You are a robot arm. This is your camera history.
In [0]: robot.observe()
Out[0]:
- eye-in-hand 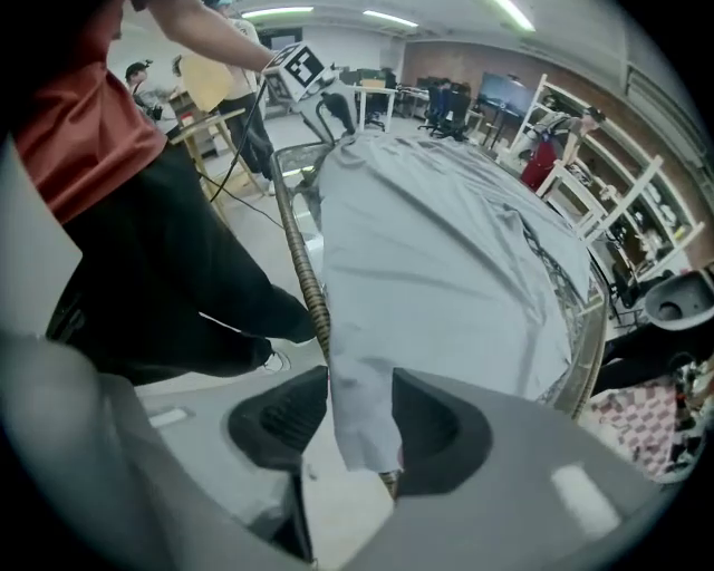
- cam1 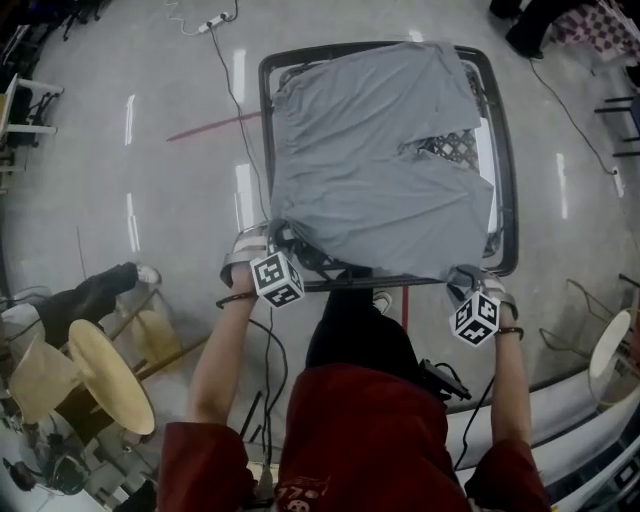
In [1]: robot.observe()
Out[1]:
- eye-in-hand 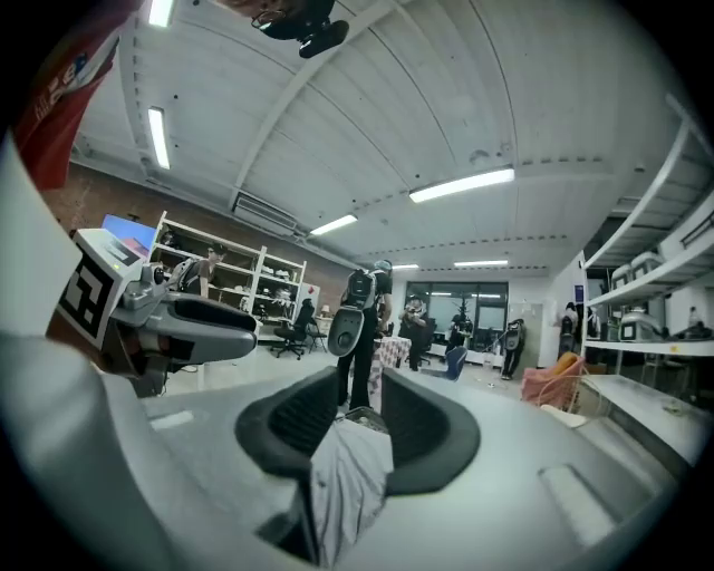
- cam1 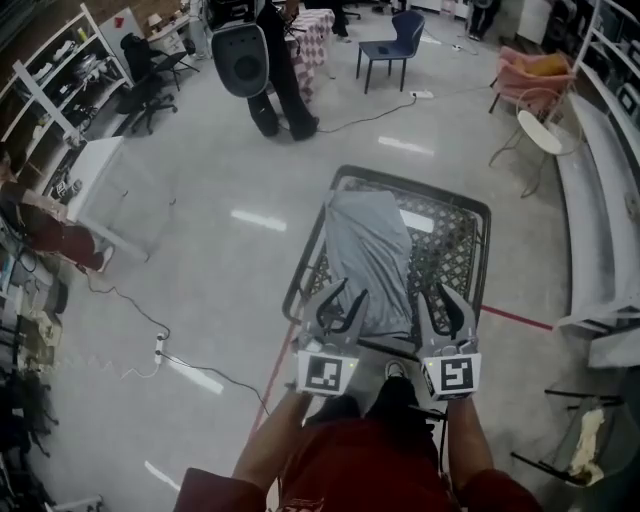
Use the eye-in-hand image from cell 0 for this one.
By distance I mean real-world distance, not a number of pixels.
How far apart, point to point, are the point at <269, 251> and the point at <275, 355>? About 70.6 cm.
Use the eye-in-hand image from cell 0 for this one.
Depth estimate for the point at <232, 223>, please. About 114.6 cm.
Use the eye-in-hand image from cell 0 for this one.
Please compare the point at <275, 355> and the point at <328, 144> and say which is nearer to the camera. The point at <328, 144>, I think.
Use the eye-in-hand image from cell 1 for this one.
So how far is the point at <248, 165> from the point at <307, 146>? ~91.1 cm
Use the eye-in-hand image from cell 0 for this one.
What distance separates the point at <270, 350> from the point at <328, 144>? That's roughly 75.4 cm.
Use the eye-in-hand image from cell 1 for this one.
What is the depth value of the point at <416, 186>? Depth: 215.8 cm.
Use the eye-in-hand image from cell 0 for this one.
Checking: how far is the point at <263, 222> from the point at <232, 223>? Around 30.3 cm, point to point.
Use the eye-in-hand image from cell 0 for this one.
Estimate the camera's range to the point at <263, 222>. Estimated at 115.9 cm.
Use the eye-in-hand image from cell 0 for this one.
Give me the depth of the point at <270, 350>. It's about 64.6 cm away.
